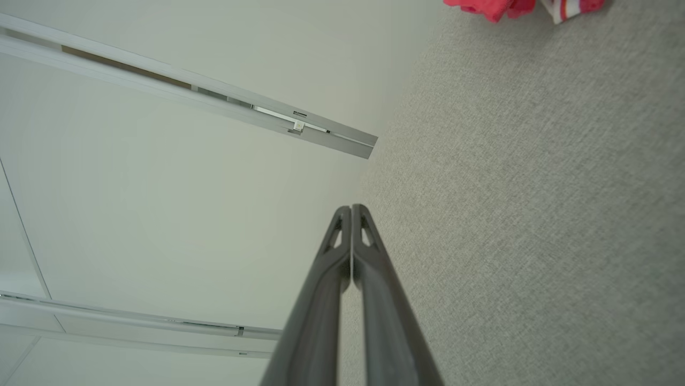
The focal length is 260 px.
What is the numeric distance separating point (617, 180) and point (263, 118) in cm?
68.1

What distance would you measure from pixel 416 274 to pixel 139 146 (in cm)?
75.7

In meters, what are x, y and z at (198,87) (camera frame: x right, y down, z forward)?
(-0.338, -0.246, 0.618)

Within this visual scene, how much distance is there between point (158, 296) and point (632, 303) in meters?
1.28

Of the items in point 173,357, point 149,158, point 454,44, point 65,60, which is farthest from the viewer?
point 173,357

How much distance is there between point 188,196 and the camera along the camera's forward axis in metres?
0.78

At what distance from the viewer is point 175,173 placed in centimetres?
73.0

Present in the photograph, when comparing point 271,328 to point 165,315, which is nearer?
point 165,315

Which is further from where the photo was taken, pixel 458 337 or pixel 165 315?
pixel 165 315

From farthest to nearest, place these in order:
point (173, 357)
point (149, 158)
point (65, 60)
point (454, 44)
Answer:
point (173, 357), point (149, 158), point (65, 60), point (454, 44)

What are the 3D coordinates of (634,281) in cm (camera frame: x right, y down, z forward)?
(12.3, 3.8, 10.4)

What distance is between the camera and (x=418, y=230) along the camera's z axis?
0.798ft

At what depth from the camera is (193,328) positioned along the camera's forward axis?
1.13 m

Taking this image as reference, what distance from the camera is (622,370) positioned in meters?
0.10

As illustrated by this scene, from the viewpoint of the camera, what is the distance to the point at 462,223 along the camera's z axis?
19.6cm

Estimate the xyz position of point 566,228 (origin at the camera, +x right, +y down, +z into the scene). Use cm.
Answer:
(11.5, 1.9, 13.2)

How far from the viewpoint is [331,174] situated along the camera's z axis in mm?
801

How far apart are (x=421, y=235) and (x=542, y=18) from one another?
0.18 m

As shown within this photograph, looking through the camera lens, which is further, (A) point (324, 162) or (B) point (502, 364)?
(A) point (324, 162)

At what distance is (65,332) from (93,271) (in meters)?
0.32

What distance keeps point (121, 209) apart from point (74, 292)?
1.671 ft

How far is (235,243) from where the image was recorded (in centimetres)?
90.6

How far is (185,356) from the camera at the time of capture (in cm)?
107.7
